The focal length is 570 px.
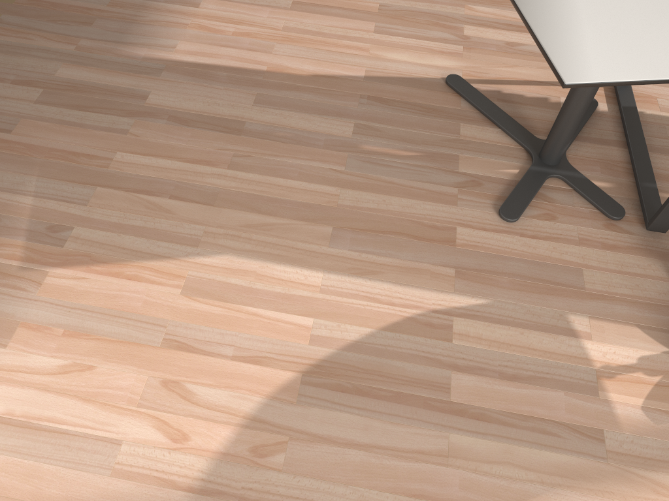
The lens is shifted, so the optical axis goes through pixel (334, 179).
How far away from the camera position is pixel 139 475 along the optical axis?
4.68 ft

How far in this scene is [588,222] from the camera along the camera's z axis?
201 centimetres

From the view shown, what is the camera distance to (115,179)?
2.02m

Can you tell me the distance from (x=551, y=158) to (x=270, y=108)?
1.09 meters

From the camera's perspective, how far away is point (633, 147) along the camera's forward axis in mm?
2219

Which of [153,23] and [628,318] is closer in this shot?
[628,318]

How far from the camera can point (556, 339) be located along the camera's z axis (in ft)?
5.63

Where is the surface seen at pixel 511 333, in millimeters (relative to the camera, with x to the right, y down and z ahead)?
(532, 461, 1723)

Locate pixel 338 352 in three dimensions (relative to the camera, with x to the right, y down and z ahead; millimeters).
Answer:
(10, 499, 1655)

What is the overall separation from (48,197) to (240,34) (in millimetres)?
1107

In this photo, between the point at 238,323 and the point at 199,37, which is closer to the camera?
the point at 238,323

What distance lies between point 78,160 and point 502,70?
177 cm

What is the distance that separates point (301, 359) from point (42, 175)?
1.13 m

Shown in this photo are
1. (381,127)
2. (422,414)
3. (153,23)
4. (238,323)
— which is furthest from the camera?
(153,23)

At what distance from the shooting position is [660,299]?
183 cm

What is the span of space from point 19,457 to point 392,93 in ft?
5.76

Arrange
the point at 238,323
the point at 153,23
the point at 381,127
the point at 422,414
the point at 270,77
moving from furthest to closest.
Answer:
1. the point at 153,23
2. the point at 270,77
3. the point at 381,127
4. the point at 238,323
5. the point at 422,414

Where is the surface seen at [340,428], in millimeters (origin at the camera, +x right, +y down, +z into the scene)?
(16, 661, 1522)

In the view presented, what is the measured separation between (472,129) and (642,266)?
2.54 feet

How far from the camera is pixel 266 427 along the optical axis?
1.51 metres

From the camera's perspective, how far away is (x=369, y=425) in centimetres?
153

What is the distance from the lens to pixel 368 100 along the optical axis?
2.35 meters

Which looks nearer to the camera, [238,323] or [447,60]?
[238,323]
